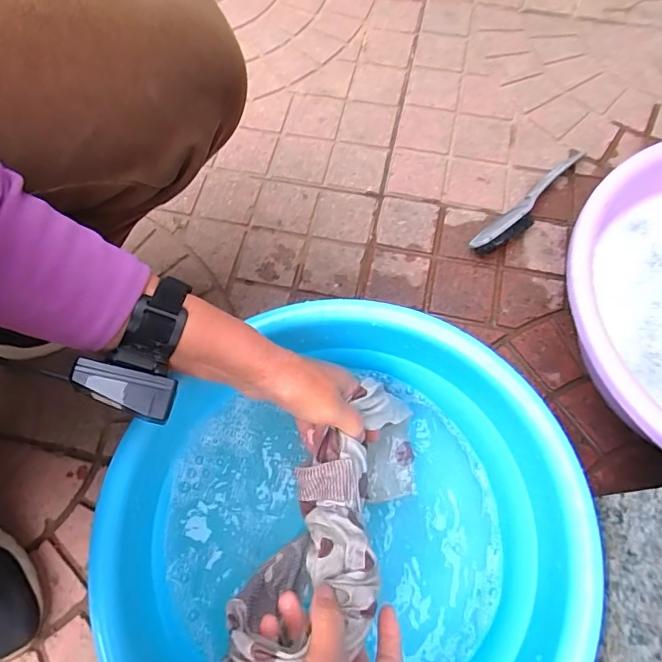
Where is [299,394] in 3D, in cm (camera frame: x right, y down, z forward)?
(-2.4, 4.8, 36.5)

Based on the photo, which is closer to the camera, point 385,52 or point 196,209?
point 196,209

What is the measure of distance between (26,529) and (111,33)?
467mm

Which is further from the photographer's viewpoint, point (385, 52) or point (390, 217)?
point (385, 52)

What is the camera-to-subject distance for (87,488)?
50.9 centimetres

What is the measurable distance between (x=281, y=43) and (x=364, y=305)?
565 mm

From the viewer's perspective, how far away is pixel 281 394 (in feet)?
1.20

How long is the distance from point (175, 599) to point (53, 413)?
0.885 feet

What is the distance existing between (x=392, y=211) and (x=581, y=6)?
0.52m

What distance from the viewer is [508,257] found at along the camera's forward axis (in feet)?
1.96

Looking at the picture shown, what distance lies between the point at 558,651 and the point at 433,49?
774 mm

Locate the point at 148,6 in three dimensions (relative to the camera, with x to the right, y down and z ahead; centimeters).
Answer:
(-11.9, -21.1, 31.5)

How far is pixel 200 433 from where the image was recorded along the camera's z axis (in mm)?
447

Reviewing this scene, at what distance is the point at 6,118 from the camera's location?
0.30 m

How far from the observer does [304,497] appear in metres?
0.39

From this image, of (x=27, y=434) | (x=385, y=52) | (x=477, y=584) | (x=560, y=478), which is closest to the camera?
(x=560, y=478)

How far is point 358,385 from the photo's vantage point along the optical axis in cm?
41.2

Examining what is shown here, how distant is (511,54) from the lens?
2.434 feet

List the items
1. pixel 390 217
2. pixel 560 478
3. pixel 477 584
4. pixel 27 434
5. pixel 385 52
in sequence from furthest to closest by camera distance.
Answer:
1. pixel 385 52
2. pixel 390 217
3. pixel 27 434
4. pixel 477 584
5. pixel 560 478

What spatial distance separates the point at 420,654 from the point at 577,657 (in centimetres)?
13.1

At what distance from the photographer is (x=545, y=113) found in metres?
0.69

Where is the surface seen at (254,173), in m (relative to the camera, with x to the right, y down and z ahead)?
(-0.106, -0.219, 0.673)

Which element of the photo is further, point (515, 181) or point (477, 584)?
point (515, 181)
